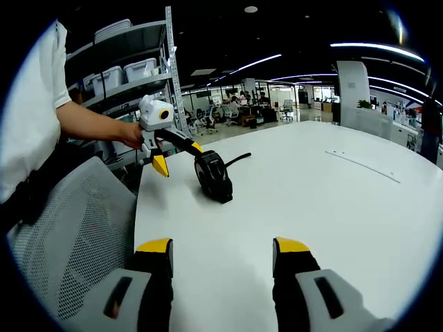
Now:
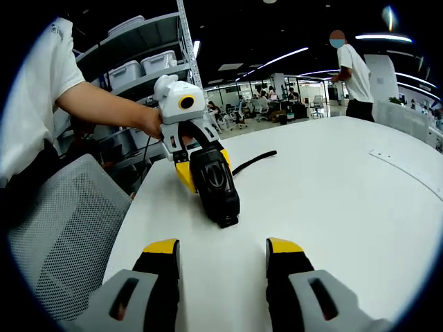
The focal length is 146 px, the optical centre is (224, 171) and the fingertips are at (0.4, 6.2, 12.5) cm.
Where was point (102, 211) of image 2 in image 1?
[111, 208]
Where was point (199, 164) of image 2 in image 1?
[206, 163]
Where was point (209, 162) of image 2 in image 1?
[212, 160]
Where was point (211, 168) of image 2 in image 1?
[216, 163]
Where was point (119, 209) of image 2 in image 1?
[127, 206]
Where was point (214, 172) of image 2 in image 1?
[217, 167]
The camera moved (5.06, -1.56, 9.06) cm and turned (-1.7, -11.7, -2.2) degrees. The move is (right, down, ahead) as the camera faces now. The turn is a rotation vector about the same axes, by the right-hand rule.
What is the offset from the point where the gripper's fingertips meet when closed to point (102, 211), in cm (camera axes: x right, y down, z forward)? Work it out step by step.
Match in image 1: (111, 208)
Lens distortion: too large to triangulate
Estimated depth ≈ 20.1 cm
Right of the camera ≈ -23.5 cm
Down from the camera ≈ 7.8 cm
From the fingertips = (right, down, depth) − fingertips = (-23.5, 7.8, 20.1) − (0.4, 6.2, 12.5) = (-23.9, 1.6, 7.6) cm
Is that point where the fingertips would close? no
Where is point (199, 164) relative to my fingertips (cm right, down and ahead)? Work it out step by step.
Match in image 1: (206, 163)
Lens distortion: small
Corrected for the turn = (206, 163) rotated by (1.7, 11.7, 2.2) degrees = (236, 159)
Disparity in x = 236 − 199 = 37 px
Pixels from centre = 236 − 224 = 12 px
Depth = (focal length × move right − pixels from centre × move ahead) / disparity = (146 × 5.06 − 12 × 9.06) / 37 = (738.76 − 108.72) / 37 = 630.04 / 37 = 17.0 cm
Right of the camera = (x − centre x) × depth / focal length = (199 − 224) × 17.0 / 146 = -2.9 cm
Down from the camera = (y − centre y) × depth / focal length = (164 − 171) × 17.0 / 146 = -0.8 cm
From the fingertips = (right, down, depth) − fingertips = (-2.9, -0.8, 17.0) − (0.4, 6.2, 12.5) = (-3.3, -7.0, 4.5) cm
Is that point where the fingertips would close? no
